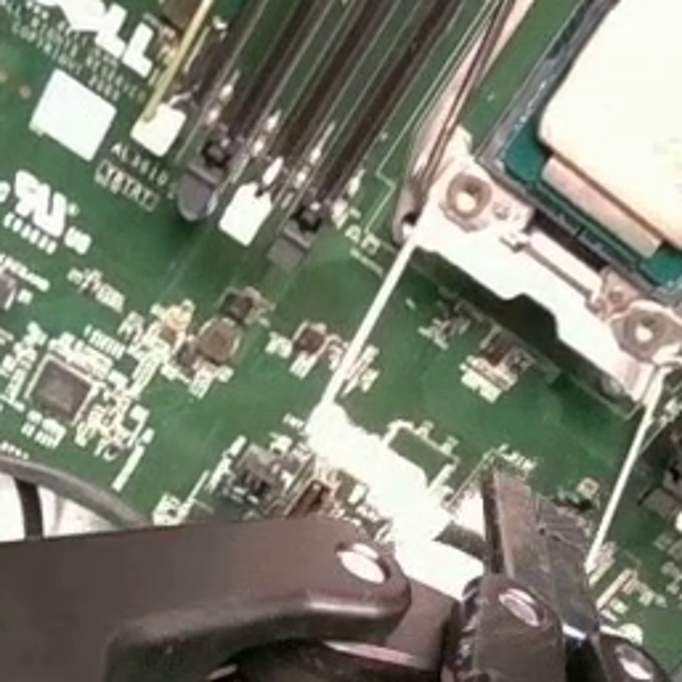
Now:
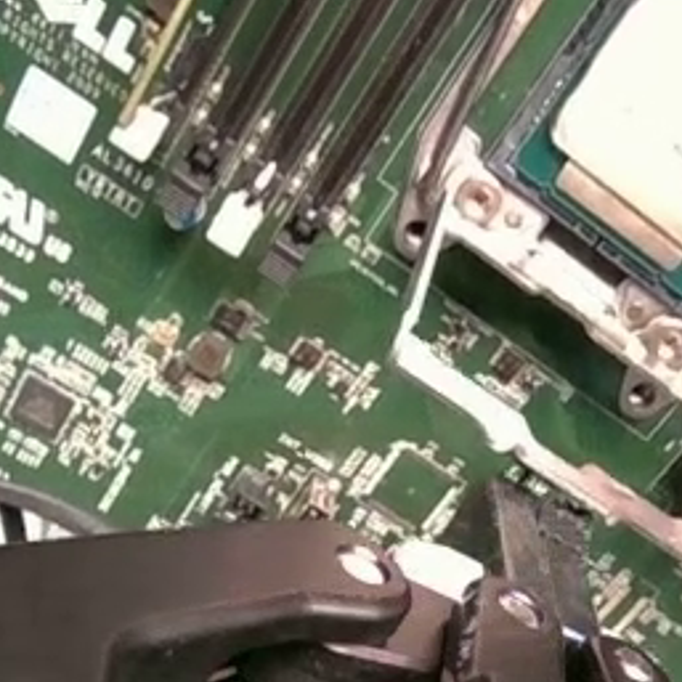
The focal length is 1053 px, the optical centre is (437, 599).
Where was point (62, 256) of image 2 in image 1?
[81, 246]
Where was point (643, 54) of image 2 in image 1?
[620, 57]
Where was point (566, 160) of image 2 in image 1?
[551, 155]
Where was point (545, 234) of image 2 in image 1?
[531, 225]
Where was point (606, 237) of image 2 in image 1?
[587, 227]
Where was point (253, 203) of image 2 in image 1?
[262, 195]
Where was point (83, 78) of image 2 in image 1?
[104, 81]
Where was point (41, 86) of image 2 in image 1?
[65, 88]
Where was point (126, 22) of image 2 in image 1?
[144, 29]
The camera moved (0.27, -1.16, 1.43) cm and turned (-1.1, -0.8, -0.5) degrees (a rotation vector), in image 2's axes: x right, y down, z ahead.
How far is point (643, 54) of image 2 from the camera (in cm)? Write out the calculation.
Match in image 1: (620, 57)
Lens distortion: small
Without the rotation = (620, 57) rotated by (1.1, 0.8, 0.5) degrees = (642, 31)
Disparity in y = 31 − 54 = -23 px
Pixels from centre = 31 − 599 = -568 px
Depth = (focal length × move down − pixels from centre × move ahead) / disparity = (1053 × (-1.16) − (-568) × 1.43) / (-23) = (-1221.48 − (-812.24)) / (-23) = -409.24 / (-23) = 17.8 cm
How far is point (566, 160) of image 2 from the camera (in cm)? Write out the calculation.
Match in image 1: (551, 155)
Lens distortion: small
Without the rotation = (551, 155) rotated by (1.1, 0.8, 0.5) degrees = (571, 131)
Disparity in y = 131 − 160 = -29 px
Pixels from centre = 131 − 599 = -468 px
Depth = (focal length × move down − pixels from centre × move ahead) / disparity = (1053 × (-1.16) − (-468) × 1.43) / (-29) = (-1221.48 − (-669.24)) / (-29) = -552.24 / (-29) = 19.0 cm
